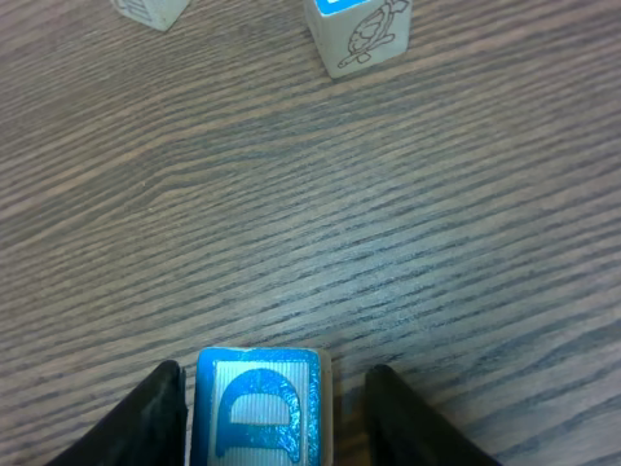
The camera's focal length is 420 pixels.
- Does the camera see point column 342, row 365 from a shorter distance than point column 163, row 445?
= no
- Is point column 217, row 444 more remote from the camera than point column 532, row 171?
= no
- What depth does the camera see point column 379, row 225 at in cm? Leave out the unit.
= 13.6
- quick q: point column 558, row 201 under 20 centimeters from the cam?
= yes
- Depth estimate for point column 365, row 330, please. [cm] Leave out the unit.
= 12.6
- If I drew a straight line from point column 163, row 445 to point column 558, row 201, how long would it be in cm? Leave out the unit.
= 12.6
